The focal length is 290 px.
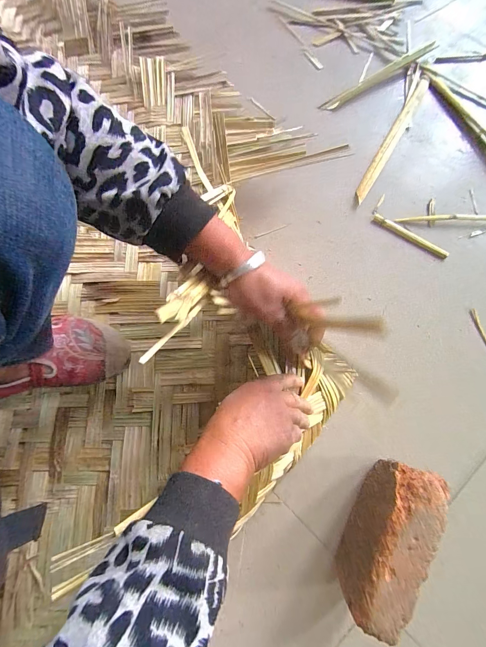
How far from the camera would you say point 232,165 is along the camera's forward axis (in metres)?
0.460

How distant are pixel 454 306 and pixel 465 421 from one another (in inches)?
6.69

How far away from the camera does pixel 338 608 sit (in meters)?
0.368

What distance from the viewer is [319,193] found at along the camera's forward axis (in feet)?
1.591

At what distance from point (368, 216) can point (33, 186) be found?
0.471m

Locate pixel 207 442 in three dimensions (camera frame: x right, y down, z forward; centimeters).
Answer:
(-3.2, 10.8, 26.7)

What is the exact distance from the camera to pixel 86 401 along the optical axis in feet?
1.449

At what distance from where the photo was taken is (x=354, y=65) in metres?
0.587

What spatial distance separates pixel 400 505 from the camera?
297 millimetres

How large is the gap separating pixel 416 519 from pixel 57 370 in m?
0.458

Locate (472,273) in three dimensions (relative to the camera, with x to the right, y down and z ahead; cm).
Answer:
(37.2, -8.1, 45.2)

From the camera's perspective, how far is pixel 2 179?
0.412 ft

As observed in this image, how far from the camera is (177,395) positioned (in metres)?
0.426

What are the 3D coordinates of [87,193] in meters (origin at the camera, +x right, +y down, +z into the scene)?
(-0.135, -0.113, 0.264)

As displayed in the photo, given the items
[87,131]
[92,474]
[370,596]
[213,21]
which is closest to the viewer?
[87,131]

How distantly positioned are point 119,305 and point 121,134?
0.259 meters

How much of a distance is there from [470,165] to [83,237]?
68.3 centimetres

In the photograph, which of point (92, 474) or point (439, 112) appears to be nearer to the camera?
point (92, 474)

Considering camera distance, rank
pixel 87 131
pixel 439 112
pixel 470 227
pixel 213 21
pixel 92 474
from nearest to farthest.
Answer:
pixel 87 131
pixel 92 474
pixel 470 227
pixel 439 112
pixel 213 21

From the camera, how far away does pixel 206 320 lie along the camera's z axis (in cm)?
44.3

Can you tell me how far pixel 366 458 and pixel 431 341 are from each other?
0.650 feet

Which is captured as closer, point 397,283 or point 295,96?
point 397,283
